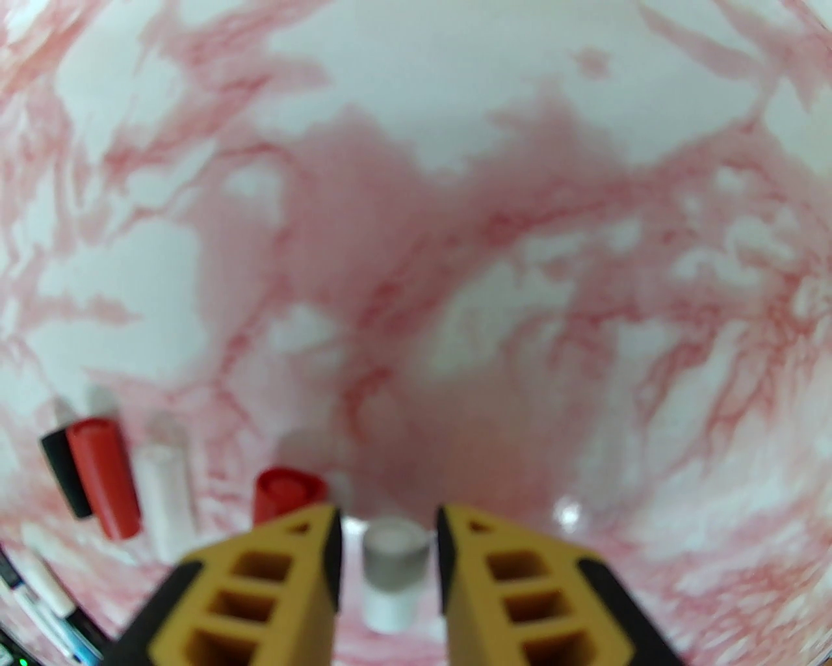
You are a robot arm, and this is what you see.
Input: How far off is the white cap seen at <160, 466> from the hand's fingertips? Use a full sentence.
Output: The white cap seen at <160, 466> is located 2.6 in from the end effector's fingertips.
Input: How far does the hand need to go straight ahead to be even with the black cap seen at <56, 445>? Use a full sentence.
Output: Along the tool axis, the black cap seen at <56, 445> sits beyond the tool tip by 0.5 in.
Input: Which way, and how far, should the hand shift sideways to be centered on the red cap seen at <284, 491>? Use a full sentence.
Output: The horizontal offset in the image from the tool tip to the red cap seen at <284, 491> is 1.0 in to the left.
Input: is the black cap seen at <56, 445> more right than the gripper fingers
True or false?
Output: false
